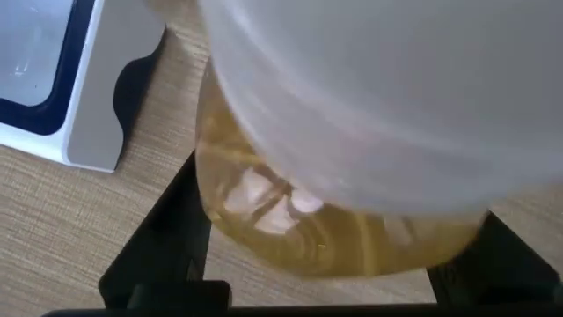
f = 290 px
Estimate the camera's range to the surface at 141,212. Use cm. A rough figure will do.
Looking through the camera, the surface at 141,212 is about 19 cm away.
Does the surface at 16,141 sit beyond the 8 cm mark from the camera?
Yes
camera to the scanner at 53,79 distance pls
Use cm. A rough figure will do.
The camera is separated from the scanner at 53,79 by 14 cm.
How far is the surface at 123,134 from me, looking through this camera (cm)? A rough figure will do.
In this image, the depth of the surface at 123,134 is roughly 19 cm.
